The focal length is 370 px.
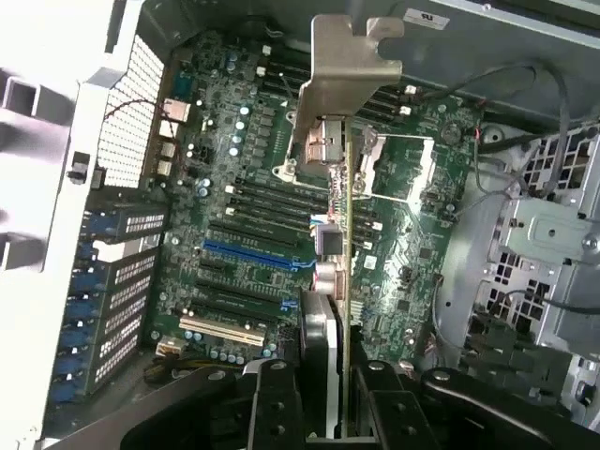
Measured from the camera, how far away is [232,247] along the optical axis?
1.218ft

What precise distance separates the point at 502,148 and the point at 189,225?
339 millimetres

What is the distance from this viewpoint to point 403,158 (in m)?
0.373

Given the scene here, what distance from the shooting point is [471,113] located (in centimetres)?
37.3

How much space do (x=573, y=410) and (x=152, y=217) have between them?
1.296 feet

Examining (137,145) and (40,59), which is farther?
(40,59)

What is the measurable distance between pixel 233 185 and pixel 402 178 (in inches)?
6.66

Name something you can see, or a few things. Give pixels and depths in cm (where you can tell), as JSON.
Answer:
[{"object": "gpu", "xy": [345, 234]}, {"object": "green motherboard", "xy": [235, 140], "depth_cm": 36.0}]

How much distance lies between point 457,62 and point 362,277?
215 mm

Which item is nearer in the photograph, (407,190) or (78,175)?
(78,175)

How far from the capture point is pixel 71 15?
36.9 centimetres

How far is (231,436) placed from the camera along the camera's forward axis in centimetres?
9.7

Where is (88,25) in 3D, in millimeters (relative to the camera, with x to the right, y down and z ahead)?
(-213, -207, 370)

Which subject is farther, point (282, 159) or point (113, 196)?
point (282, 159)

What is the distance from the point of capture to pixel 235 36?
0.358 m

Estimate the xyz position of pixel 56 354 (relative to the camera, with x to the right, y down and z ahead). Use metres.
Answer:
(-0.152, 0.079, 0.229)

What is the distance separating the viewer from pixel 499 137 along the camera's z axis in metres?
0.391

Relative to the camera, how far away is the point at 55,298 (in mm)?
223
